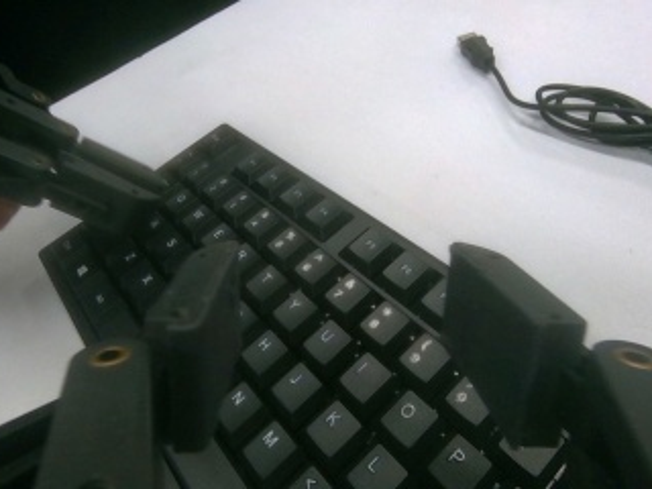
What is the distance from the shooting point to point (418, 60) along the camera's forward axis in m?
0.31

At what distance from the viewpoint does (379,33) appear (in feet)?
1.12

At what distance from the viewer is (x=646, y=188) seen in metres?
0.21

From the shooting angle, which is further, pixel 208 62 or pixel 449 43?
pixel 208 62

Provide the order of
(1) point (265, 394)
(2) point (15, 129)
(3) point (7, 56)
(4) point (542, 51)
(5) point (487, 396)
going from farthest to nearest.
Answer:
(3) point (7, 56), (4) point (542, 51), (2) point (15, 129), (1) point (265, 394), (5) point (487, 396)

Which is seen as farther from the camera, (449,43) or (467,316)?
(449,43)

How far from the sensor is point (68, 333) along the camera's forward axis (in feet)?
0.68

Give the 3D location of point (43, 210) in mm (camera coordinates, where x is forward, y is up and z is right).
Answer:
(268, 21, -177)

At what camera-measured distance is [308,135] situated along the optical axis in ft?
0.90

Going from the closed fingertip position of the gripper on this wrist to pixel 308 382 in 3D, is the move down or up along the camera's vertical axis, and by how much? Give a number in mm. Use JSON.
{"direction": "down", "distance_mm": 40}

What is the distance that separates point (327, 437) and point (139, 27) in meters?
0.44

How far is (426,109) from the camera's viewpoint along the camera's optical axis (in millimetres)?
271

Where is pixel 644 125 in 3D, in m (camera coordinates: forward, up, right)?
(0.211, 0.055, 0.147)

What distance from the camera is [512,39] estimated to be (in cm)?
30.4

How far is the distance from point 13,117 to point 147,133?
12.9 centimetres

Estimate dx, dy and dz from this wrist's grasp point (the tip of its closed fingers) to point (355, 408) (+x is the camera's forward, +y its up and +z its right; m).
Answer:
(0.032, -0.047, 0.007)

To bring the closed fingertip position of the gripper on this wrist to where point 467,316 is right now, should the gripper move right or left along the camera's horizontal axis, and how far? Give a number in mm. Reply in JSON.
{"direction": "right", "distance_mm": 26}

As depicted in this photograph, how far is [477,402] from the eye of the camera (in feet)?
0.45

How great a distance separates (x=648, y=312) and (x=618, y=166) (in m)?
0.08

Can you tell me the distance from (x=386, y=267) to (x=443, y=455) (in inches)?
2.81

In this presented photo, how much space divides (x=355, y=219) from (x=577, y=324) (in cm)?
13.1

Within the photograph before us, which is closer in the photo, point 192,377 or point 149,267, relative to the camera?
point 192,377

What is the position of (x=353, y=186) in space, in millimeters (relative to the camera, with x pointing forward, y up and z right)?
(239, 31, 14)

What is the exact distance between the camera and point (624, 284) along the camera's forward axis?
0.18 meters

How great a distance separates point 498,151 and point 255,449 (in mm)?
187

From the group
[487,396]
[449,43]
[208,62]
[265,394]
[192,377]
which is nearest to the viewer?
[192,377]

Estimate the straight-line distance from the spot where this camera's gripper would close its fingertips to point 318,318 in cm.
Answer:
5.9
